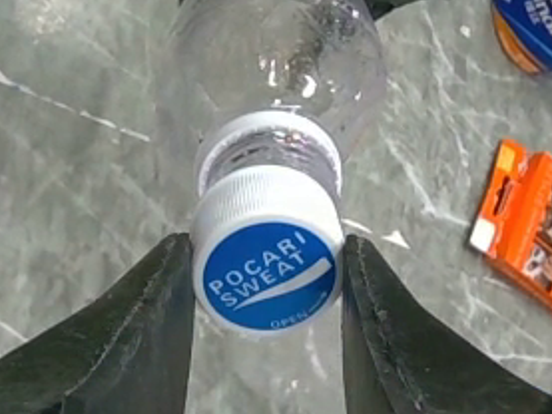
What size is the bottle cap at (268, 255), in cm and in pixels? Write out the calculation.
Actual size ≈ 3.1 cm
Opposite edges: (268, 166), (268, 333)
Apparent size = 333 - 166 = 167 px
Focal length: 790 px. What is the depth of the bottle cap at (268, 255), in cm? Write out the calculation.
Distance = focal length × actual size / apparent size = 790 × 3.1 / 167 = 14.7 cm
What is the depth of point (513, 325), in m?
0.636
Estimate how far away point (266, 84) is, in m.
0.176
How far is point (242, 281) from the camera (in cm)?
14.0
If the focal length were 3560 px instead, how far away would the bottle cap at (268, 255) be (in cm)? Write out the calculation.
Distance = focal length × actual size / apparent size = 3560 × 3.1 / 167 = 66.1 cm
